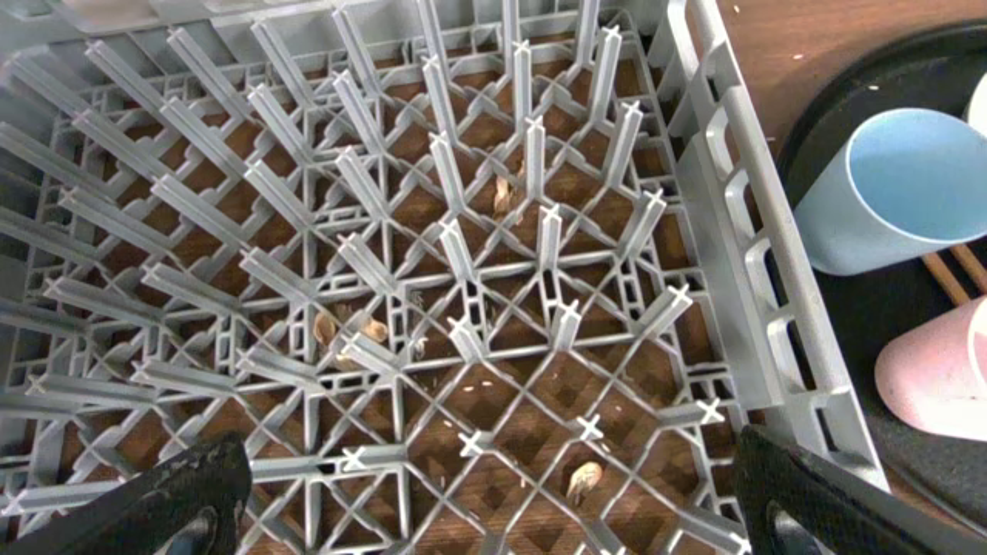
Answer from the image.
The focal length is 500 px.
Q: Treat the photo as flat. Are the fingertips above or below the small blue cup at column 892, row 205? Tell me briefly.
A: The fingertips appear below the small blue cup at column 892, row 205 in the photo.
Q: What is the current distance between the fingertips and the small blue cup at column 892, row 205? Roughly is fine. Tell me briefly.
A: It's 32 cm.
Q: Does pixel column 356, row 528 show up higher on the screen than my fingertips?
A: No.
